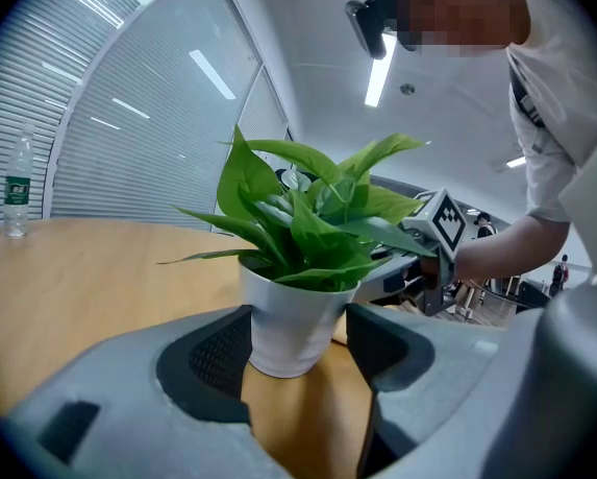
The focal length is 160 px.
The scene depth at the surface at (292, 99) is 2.0 meters.
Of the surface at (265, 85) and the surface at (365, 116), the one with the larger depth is the surface at (365, 116).
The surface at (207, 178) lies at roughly 1.1 meters from the camera.
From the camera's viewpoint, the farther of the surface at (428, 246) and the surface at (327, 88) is the surface at (327, 88).
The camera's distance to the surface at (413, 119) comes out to 2.1 meters.
